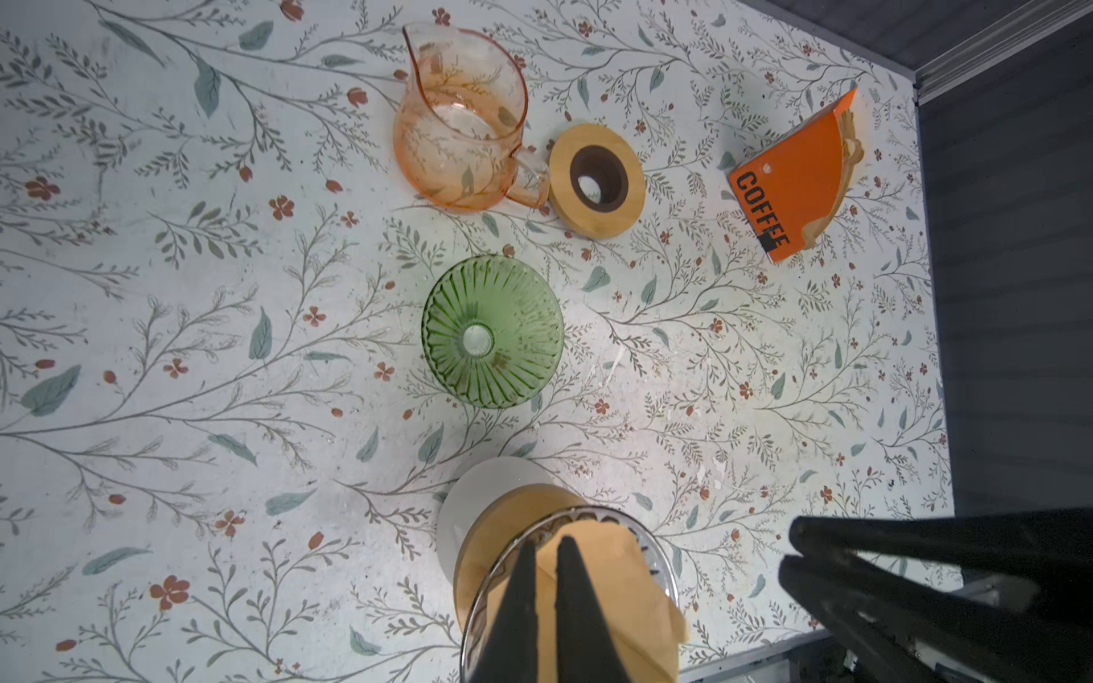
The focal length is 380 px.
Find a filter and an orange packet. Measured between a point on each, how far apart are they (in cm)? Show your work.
Filter: pixel (609, 568), depth ≈ 18.1 cm
Orange packet: pixel (790, 177), depth ≈ 39.2 cm
Difference across the image ≈ 33.8 cm
Depth difference = 39.2 − 18.1 = 21.1 cm
Distance = √(difference across the image² + depth difference²) = √(33.8² + 21.1²) = 39.8 cm
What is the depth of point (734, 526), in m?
0.402
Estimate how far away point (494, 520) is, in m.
0.221
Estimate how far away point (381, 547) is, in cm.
28.8
